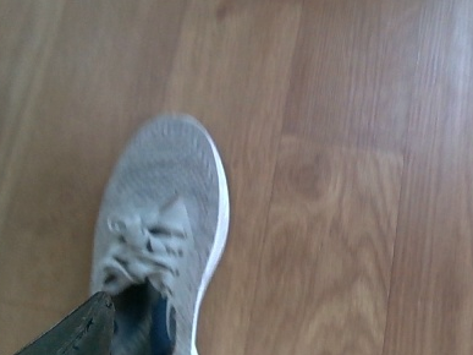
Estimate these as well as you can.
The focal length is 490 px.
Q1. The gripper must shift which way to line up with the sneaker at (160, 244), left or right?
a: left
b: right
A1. a

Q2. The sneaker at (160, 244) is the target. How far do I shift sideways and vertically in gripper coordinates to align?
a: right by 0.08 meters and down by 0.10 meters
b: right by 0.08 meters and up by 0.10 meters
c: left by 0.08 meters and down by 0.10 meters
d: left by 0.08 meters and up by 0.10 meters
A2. c

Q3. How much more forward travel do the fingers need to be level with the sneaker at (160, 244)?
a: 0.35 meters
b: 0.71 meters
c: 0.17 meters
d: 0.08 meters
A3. c

